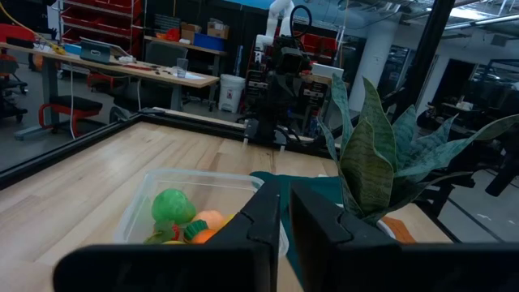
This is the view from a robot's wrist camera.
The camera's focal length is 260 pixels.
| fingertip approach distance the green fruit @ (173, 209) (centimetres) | 19 |
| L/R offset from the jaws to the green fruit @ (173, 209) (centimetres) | left 12 |
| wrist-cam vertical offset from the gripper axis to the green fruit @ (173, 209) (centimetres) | down 13 |
